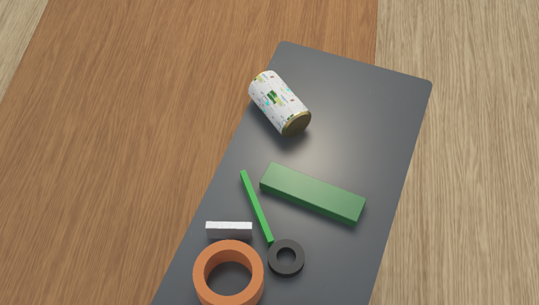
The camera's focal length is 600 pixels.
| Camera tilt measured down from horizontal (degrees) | 58 degrees |
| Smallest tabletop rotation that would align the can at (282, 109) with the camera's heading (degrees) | 33 degrees |
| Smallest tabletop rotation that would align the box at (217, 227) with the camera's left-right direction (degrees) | 1 degree |
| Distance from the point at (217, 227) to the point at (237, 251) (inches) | 2.2 inches |
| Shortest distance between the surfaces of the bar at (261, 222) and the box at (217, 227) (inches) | 0.6 inches |
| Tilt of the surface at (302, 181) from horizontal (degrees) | 0 degrees |
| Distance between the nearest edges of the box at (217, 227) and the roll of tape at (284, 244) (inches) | 1.5 inches |
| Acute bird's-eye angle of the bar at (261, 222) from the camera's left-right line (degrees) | 70 degrees |
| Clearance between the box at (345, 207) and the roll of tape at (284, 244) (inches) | 2.9 inches |
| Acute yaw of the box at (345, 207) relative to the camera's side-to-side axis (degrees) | 25 degrees |
